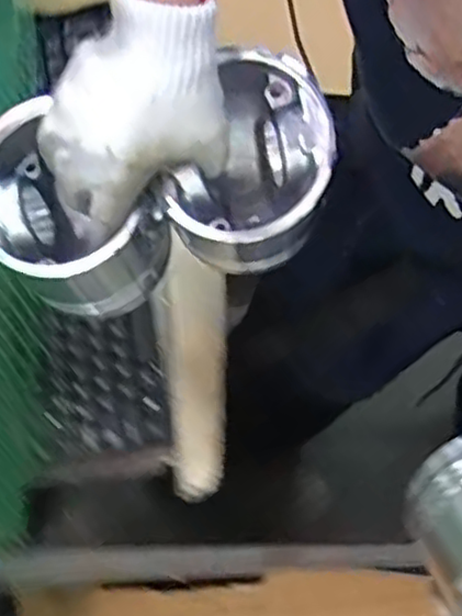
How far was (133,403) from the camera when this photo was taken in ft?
1.983

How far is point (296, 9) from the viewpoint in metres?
0.689

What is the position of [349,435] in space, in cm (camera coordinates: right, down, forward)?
(23.3, 25.6, 136.5)

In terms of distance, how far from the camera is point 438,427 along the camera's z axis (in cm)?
134.4

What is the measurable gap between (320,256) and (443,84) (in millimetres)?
301

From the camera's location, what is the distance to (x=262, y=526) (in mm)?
1296

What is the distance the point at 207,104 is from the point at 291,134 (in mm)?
62

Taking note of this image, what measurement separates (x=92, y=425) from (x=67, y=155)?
259 millimetres

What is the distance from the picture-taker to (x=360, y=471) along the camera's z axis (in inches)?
53.60

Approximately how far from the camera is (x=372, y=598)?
32.71 inches

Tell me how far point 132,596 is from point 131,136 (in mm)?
600

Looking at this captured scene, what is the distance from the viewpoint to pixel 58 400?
1.973ft

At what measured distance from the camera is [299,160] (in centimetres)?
44.1

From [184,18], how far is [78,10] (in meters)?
0.386

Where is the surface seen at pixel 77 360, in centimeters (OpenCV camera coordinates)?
(-13.8, 5.0, 62.2)

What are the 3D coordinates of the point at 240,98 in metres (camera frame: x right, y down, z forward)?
(0.005, -0.129, 0.482)

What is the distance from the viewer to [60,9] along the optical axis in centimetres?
71.3

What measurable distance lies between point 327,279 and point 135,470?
23.6 cm
